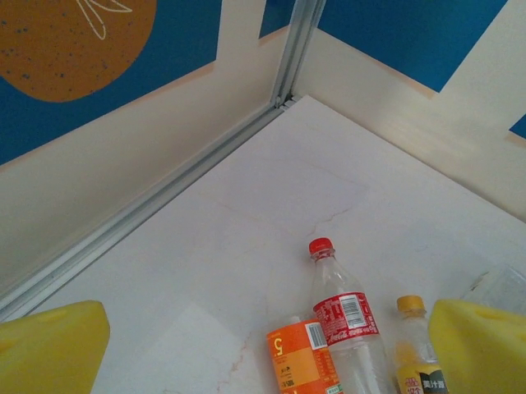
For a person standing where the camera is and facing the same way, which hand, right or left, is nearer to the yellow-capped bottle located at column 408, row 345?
right

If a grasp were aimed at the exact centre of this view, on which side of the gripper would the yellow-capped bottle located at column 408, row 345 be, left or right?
right

